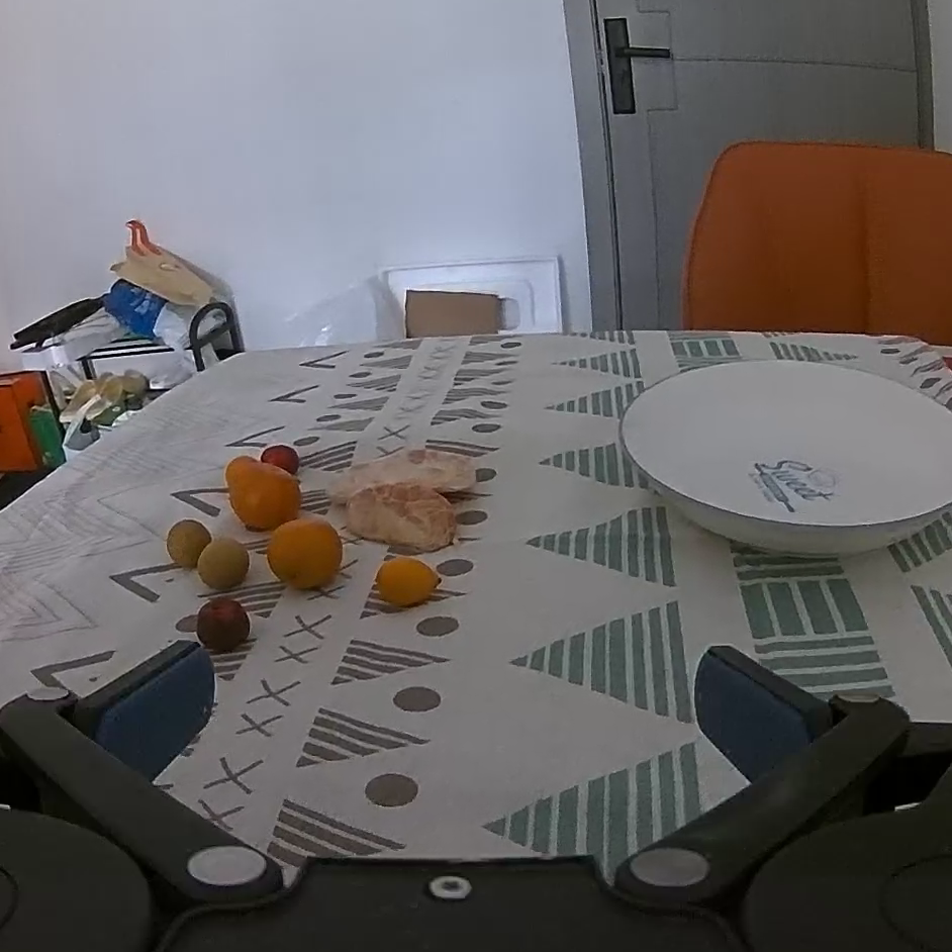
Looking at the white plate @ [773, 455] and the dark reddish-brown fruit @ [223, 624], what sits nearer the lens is the dark reddish-brown fruit.
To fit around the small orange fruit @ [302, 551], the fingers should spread 3.9 centimeters.
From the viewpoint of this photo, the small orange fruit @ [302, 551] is 36.7 centimeters away.
